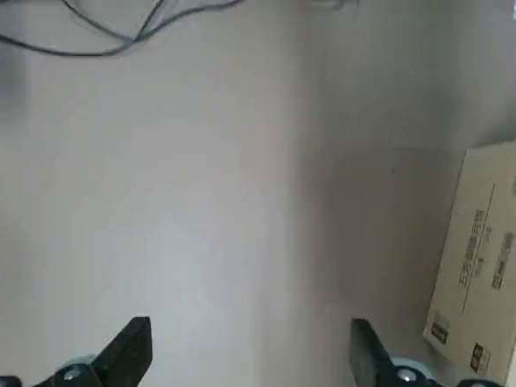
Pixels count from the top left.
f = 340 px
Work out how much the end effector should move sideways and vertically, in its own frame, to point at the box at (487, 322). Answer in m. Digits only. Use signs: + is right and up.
(0.29, -0.13)
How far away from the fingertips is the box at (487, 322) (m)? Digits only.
0.43
